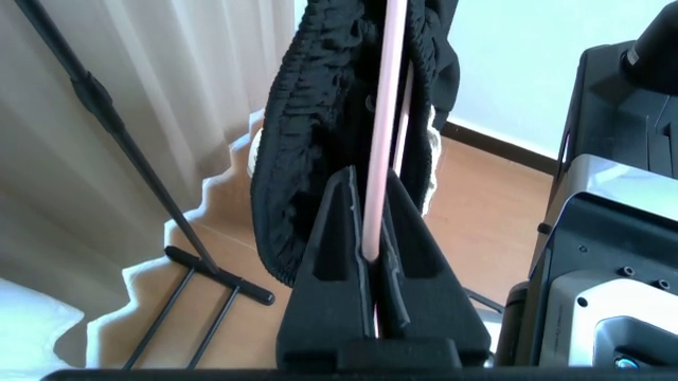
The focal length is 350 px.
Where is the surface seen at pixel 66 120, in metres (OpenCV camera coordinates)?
(-0.547, -0.140, 0.688)

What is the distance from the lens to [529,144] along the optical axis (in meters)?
1.33

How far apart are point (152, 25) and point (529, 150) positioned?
1315 mm

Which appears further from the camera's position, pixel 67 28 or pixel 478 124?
pixel 478 124

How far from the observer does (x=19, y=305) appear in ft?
2.01

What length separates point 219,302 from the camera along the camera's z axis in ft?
3.61

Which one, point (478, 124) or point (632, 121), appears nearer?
point (632, 121)

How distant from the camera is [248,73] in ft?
4.04

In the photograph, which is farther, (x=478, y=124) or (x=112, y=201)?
(x=478, y=124)

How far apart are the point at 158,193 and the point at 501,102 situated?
1160 mm

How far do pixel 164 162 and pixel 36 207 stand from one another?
1.080 ft

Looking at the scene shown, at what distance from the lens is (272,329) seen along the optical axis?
1.05 meters

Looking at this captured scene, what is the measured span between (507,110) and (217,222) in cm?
114.4

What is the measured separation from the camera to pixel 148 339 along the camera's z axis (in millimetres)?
1025

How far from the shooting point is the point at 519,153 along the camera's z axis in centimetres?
136.6

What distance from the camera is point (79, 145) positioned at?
72.3cm

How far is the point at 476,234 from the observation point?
124.2 centimetres

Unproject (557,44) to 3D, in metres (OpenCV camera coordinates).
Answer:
(0.660, -0.432, 1.018)

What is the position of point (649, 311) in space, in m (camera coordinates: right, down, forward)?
(0.218, 0.086, 0.237)

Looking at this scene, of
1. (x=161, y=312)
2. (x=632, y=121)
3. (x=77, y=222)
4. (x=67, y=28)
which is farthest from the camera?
(x=161, y=312)

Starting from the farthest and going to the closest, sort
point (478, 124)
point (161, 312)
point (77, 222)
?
point (478, 124)
point (161, 312)
point (77, 222)

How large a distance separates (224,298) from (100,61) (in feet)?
2.46

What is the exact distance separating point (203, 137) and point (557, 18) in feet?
3.69
